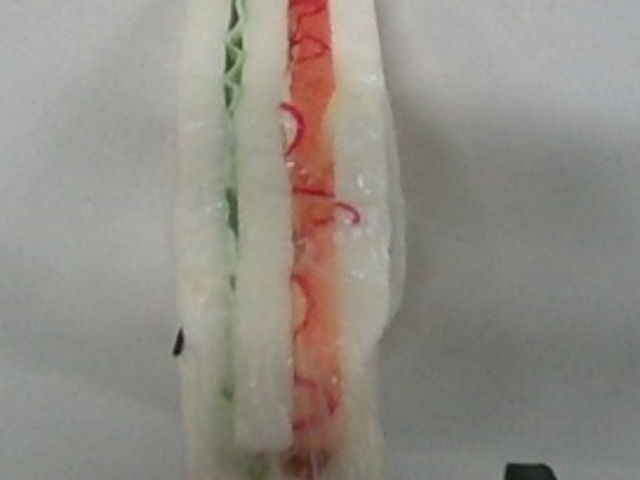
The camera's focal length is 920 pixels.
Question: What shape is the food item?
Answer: It is long and narrow, with straight layers running along it.

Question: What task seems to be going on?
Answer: Probably handling a wrapped sandwich

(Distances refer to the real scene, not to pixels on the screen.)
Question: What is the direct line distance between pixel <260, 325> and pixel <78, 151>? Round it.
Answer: 0.10m

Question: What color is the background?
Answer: The background is a plain light grey.

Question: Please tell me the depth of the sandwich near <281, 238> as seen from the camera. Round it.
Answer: 0.21m

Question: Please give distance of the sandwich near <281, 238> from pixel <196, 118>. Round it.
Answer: 0.04m

